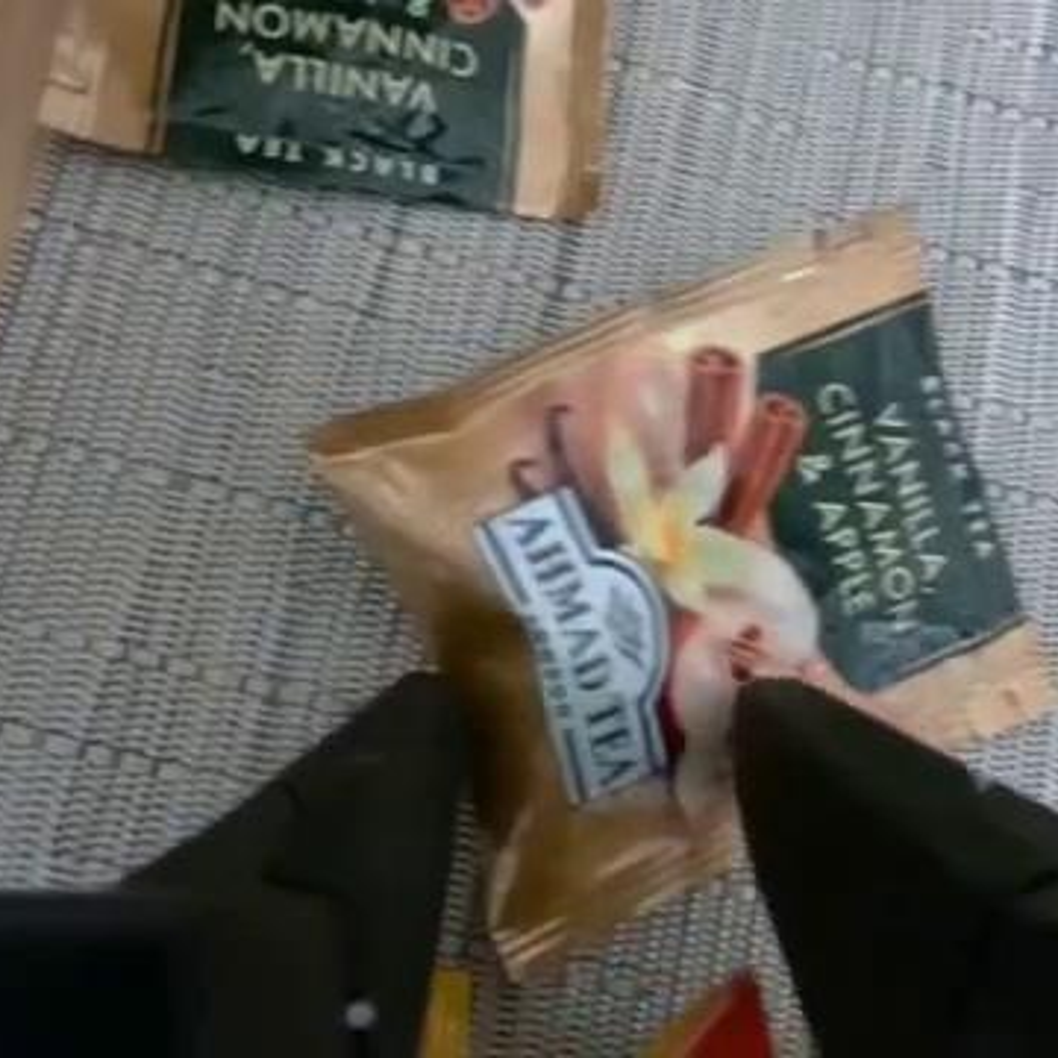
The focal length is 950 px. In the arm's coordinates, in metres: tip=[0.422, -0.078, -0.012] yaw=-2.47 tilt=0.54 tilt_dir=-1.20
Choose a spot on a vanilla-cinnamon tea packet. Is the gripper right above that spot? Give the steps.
Vanilla-cinnamon tea packet: pixel (689, 559)
Going straight down, the gripper lands at: (592, 694)
Error right in the picture ≈ 0.008 m
Error up in the picture ≈ 0.015 m
Picture right, in the arm's axes = (cos(yaw), sin(yaw)) = (cos(-2.47), sin(-2.47)) = (-0.783, -0.622)
Picture up, in the arm's axes = (-sin(yaw), cos(yaw)) = (0.622, -0.783)
Move = error right * picture right + error up * picture up = 0.008 * (-0.783, -0.622) + 0.015 * (0.622, -0.783) = (0.003, -0.017) m
Target = tip + move = (0.422, -0.078) + (0.003, -0.017) = (0.425, -0.095) m
Distance to move = sqrt(0.003^2 + (-0.017)^2) = 0.017 m
Lined up (within 0.02 m)? 0.017 < 0.02, so yes
